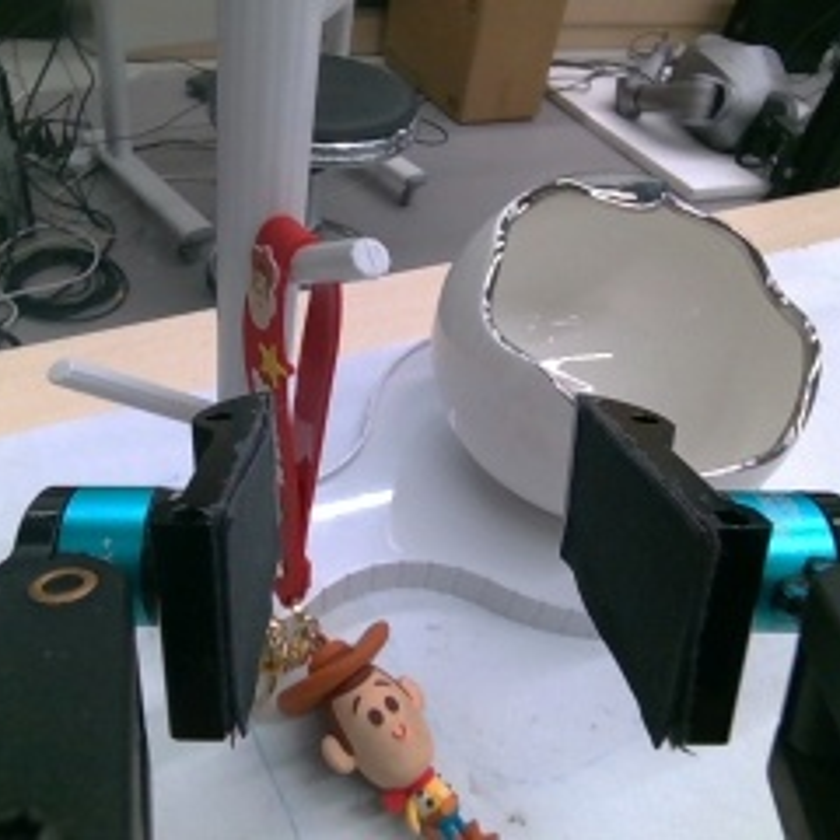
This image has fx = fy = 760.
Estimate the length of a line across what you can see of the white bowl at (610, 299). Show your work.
Actual size ≈ 13.8 cm
Edges: (434, 364), (798, 312)
Size in pixels = √((798 - 434)² + (364 - 312)²) = 368 px
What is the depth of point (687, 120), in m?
2.23
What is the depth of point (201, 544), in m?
0.07
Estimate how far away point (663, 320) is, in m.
0.31
